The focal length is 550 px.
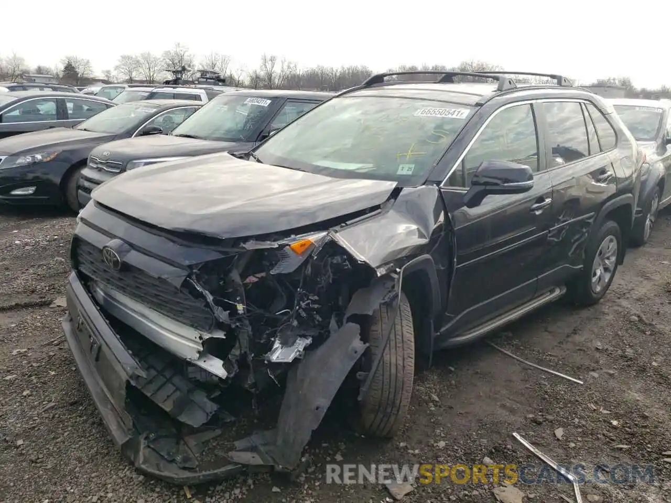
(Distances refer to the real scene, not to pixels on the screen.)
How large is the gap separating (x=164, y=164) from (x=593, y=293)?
381 centimetres

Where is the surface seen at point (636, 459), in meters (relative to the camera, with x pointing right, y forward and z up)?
(1.64, 2.99, -1.13)

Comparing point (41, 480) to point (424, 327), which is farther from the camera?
point (424, 327)

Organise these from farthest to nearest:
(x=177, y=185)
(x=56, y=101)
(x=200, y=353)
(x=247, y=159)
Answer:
(x=56, y=101) > (x=247, y=159) > (x=177, y=185) > (x=200, y=353)

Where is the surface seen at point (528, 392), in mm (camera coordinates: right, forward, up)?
(1263, 3592, -920)

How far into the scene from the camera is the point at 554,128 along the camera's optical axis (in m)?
4.15

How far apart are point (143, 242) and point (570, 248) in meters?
3.24

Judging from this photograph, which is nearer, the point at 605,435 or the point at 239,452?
the point at 239,452

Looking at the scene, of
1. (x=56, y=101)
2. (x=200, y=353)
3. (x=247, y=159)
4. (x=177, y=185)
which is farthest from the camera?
(x=56, y=101)

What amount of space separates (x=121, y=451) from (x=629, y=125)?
8.34 m

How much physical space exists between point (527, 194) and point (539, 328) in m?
1.43

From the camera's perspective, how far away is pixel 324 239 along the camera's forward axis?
2598 mm

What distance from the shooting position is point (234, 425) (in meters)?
2.70

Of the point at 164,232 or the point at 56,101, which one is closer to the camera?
the point at 164,232

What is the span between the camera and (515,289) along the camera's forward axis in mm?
3879

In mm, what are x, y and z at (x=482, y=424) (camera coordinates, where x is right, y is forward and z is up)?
(857, 3201, -1009)

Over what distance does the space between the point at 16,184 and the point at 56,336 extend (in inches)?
156

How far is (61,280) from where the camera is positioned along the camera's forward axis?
4938 millimetres

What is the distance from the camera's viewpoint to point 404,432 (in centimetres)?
309

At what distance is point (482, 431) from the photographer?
314cm

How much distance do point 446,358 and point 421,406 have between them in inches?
27.0

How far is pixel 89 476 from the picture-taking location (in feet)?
8.52

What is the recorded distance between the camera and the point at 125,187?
10.3 ft
